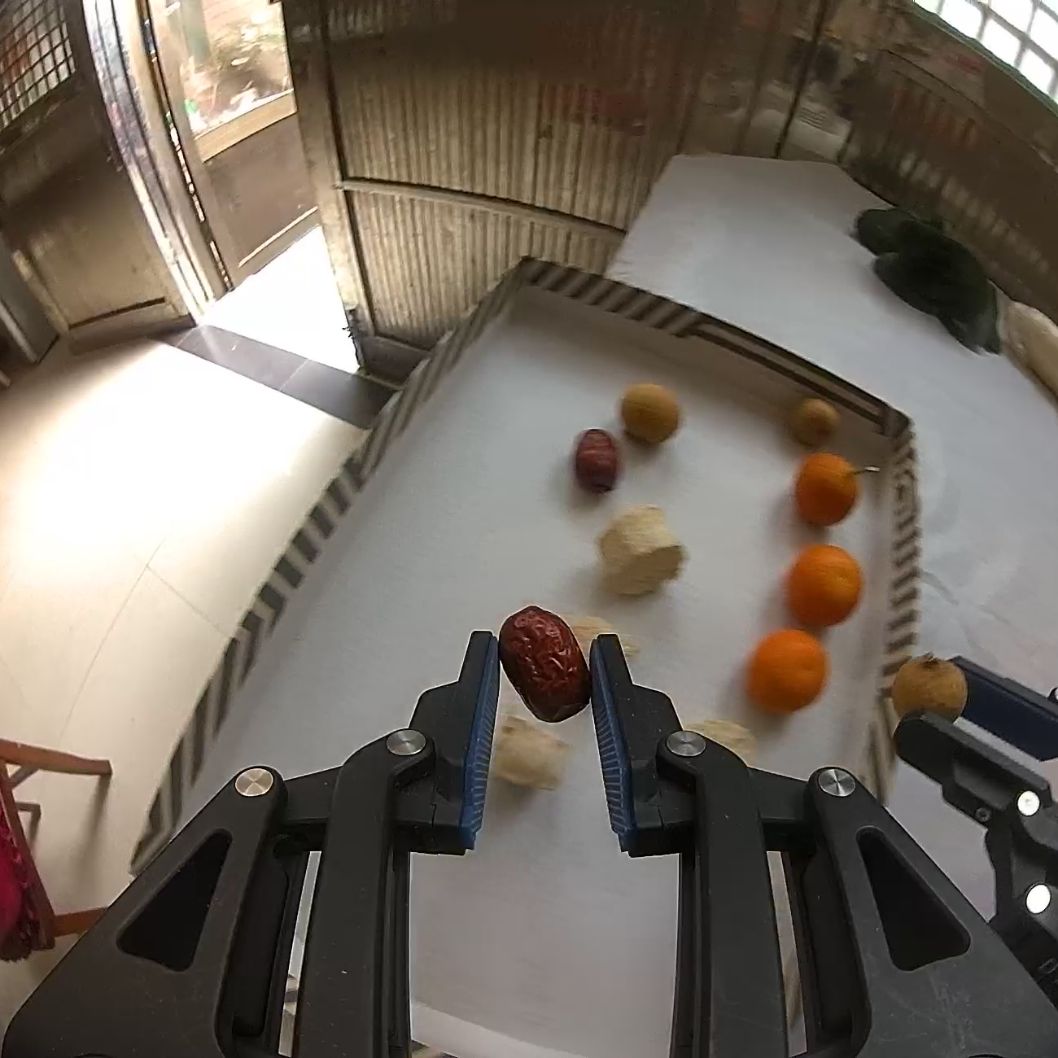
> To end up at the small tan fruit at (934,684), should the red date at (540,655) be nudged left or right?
Right
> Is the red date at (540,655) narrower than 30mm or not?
Yep
